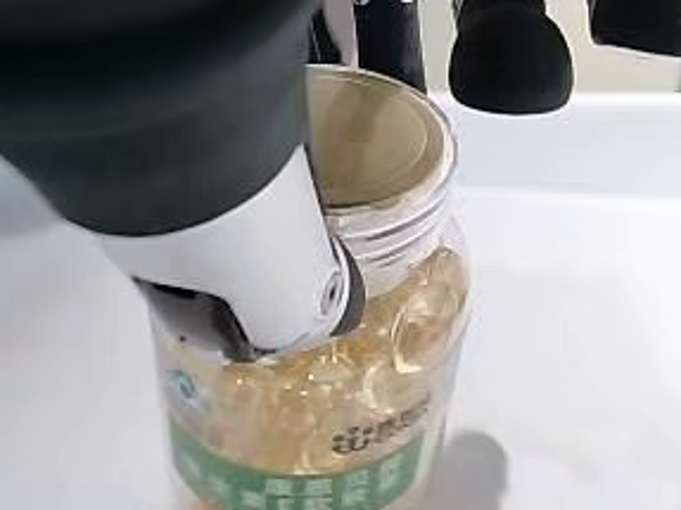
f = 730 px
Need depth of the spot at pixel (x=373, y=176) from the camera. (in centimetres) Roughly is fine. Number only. 11
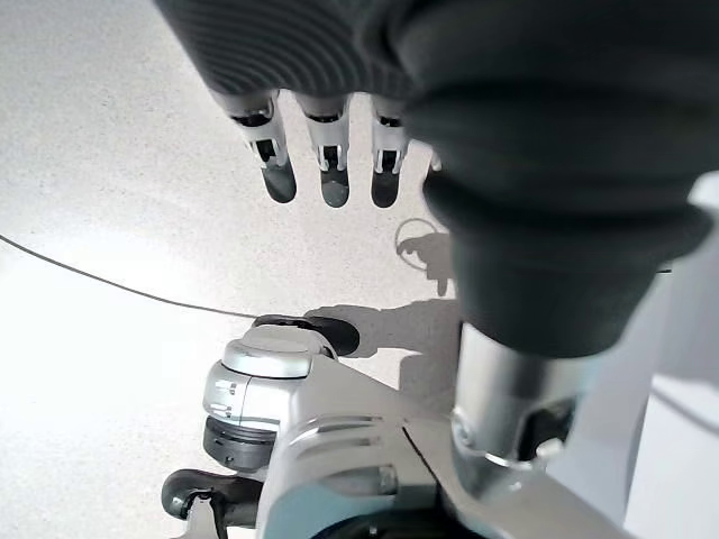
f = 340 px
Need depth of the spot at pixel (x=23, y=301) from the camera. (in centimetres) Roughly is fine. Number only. 54
